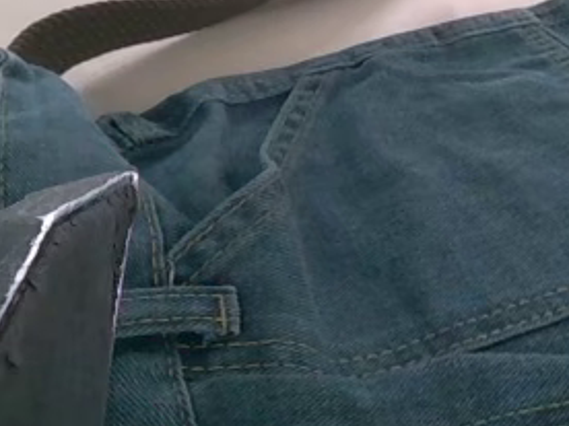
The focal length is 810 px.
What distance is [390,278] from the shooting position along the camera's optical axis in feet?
0.849

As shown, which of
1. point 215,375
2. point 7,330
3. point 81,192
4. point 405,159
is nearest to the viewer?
point 7,330

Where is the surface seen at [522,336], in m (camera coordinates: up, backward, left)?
(-0.036, -0.241, -0.070)

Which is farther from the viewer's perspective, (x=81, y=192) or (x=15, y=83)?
(x=15, y=83)

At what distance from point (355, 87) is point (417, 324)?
0.421ft

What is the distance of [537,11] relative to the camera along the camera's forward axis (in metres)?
0.384

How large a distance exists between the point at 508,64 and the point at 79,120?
0.191m

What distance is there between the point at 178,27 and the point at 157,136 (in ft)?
0.288

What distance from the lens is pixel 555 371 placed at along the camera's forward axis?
0.744 feet

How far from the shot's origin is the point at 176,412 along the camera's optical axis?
0.216m

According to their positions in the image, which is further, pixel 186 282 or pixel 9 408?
pixel 186 282

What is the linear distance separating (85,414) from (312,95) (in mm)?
259

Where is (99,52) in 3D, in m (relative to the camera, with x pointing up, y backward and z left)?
(0.070, -0.357, 0.081)

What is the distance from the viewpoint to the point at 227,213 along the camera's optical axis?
252 millimetres

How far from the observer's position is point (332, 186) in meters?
0.291

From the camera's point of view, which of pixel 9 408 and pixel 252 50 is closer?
pixel 9 408

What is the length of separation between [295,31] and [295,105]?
6.9 cm

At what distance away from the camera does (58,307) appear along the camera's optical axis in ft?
0.258

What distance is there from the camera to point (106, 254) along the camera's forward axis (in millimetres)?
94

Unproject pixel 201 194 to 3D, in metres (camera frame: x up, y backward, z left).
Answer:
(0.007, -0.277, 0.028)

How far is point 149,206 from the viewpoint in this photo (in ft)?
0.847

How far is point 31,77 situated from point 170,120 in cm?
8.5

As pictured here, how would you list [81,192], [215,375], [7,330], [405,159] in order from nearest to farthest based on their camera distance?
1. [7,330]
2. [81,192]
3. [215,375]
4. [405,159]
